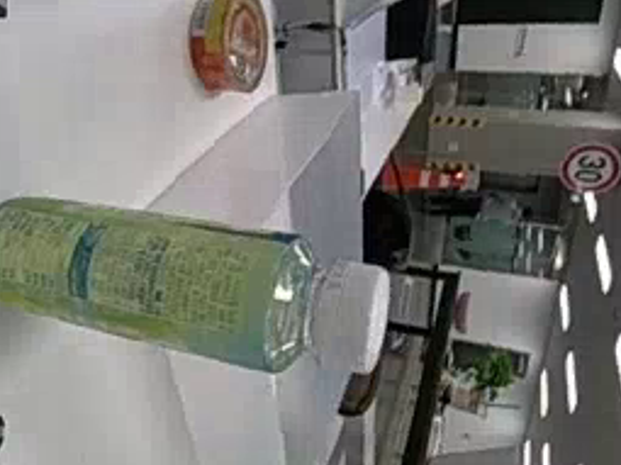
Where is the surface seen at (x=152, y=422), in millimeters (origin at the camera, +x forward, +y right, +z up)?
(392, -120, -144)

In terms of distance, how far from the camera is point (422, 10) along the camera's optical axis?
4.608 feet

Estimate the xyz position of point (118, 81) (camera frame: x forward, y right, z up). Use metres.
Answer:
(0.305, -0.116, 0.091)

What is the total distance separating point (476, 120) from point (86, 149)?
821.1cm

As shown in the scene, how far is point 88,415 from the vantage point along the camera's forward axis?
0.320 m

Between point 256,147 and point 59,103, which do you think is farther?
point 256,147

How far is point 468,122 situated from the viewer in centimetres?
797.8

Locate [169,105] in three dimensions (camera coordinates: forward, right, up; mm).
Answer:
(361, -100, 89)

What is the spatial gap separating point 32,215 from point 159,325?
0.083 metres

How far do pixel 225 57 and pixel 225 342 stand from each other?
9.64 inches

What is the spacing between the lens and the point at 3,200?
0.781 ft

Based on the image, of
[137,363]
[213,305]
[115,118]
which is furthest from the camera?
[137,363]

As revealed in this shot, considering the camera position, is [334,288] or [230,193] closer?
[334,288]

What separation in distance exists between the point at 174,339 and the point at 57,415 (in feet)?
0.477

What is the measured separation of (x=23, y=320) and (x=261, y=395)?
164mm

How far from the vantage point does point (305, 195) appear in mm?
595

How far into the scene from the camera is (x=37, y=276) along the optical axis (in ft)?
0.701

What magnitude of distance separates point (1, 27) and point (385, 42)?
1.369 meters

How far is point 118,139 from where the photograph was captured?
312 mm

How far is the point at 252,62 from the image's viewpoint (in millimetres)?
402

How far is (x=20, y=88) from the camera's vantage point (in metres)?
0.239

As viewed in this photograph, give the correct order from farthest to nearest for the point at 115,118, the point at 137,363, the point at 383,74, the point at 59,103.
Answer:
the point at 383,74 → the point at 137,363 → the point at 115,118 → the point at 59,103

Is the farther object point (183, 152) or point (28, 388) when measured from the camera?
point (183, 152)
